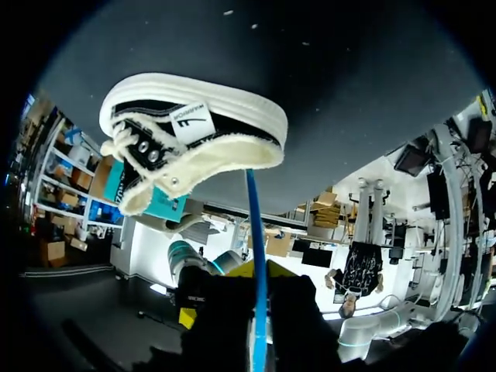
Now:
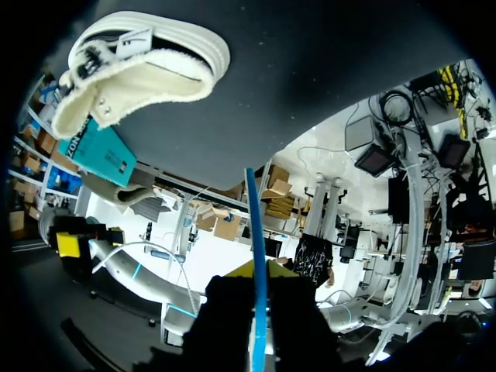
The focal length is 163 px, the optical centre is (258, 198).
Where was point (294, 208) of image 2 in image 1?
[340, 216]
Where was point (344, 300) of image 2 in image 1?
[394, 304]
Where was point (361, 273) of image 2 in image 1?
[410, 273]
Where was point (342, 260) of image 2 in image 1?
[391, 262]
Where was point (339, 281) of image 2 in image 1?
[388, 285]
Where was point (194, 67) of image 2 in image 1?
[264, 145]
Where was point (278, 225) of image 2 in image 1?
[327, 234]
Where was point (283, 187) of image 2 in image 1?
[329, 197]
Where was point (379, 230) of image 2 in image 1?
[425, 225]
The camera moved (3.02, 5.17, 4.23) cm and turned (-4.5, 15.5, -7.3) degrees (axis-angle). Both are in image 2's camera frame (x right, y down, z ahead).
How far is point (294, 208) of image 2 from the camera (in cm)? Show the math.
Match in image 1: (340, 216)
Lens distortion: too large to triangulate
Depth by eye: about 332.8 cm
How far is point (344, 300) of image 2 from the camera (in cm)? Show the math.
Match in image 1: (394, 304)
Lens distortion: too large to triangulate
Depth by eye: about 364.3 cm
